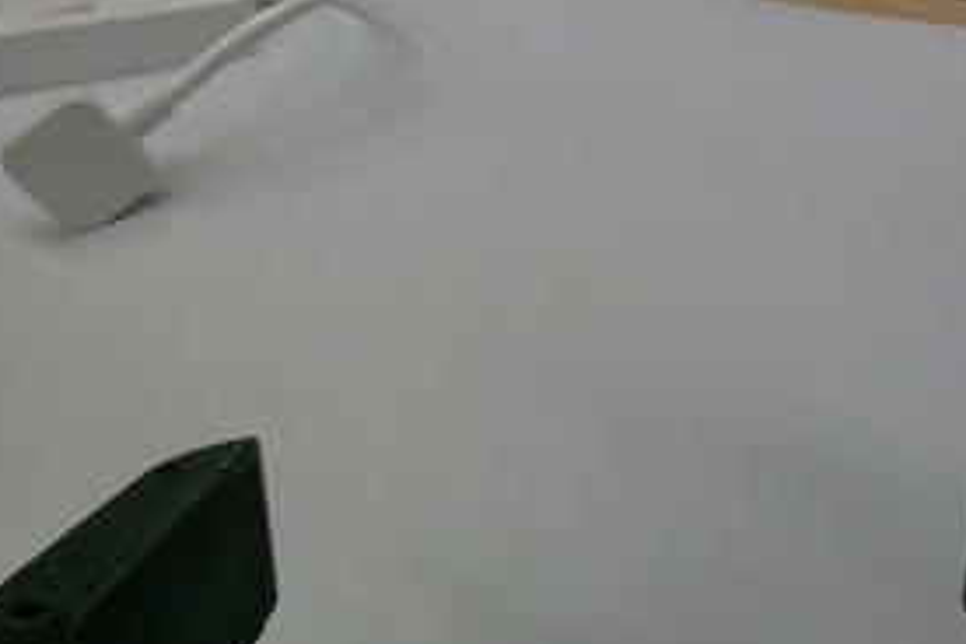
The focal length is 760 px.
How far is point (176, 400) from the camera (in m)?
0.199
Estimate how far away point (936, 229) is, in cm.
22.9
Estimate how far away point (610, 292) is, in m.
0.219
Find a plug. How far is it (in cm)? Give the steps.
Location: (78, 162)
Edges: (36, 200), (140, 117)
Size in pixels = √((140 - 36)² + (200 - 117)²) = 133 px
Actual size ≈ 4.3 cm
Depth = focal length · actual size / size in pixels = 760 · 4.3 / 133 = 24.6 cm
